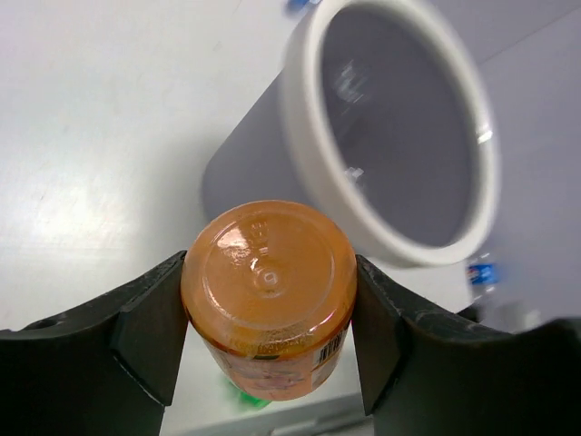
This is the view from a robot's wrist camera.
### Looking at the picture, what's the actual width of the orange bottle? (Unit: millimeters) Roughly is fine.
The orange bottle: about 56 mm.

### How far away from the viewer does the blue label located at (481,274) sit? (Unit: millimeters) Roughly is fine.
It's about 766 mm away.

